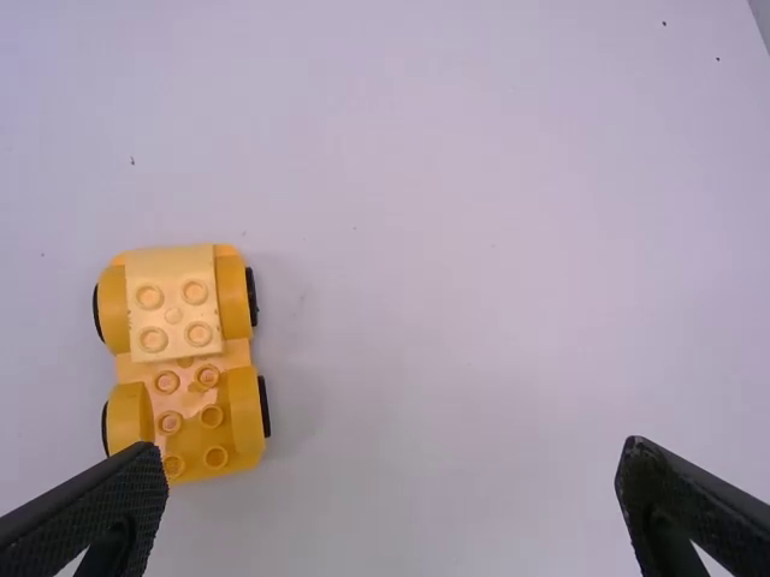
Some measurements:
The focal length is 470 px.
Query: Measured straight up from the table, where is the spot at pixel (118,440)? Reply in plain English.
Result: It's 3.1 cm up.
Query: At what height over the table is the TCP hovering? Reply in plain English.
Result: I'd estimate 13.0 cm.
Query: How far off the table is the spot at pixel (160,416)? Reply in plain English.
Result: It's 2.2 cm up.
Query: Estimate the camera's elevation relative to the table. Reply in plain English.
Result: It's 22.6 cm up.
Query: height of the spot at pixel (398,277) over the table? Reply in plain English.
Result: It's 0.0 cm up.
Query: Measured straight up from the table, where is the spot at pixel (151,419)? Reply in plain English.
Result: It's 2.2 cm up.
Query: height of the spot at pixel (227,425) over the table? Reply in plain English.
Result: Its height is 2.2 cm.
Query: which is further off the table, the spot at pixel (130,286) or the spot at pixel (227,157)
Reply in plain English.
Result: It's the spot at pixel (130,286).
